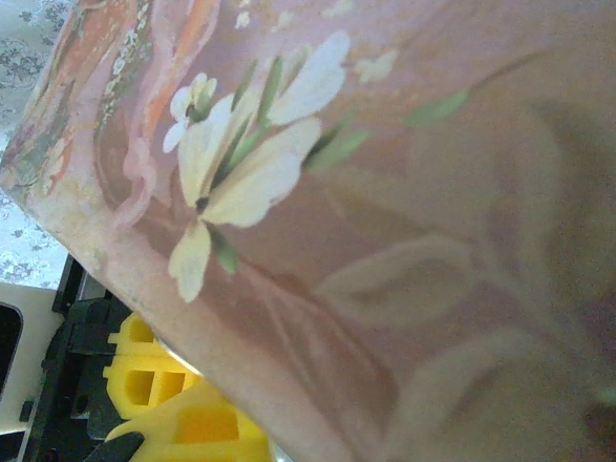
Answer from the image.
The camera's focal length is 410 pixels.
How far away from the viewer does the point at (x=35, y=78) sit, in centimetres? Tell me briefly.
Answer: From the lens, the point at (x=35, y=78) is about 54.4 centimetres away.
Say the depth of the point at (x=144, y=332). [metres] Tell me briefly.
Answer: Relative to the camera, the point at (x=144, y=332) sits at a depth of 0.137 metres.
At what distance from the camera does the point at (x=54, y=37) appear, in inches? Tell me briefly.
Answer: The distance between the lens and the point at (x=54, y=37) is 21.5 inches.
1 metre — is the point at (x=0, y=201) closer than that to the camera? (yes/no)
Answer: Yes
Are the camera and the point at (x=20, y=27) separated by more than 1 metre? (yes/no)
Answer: No
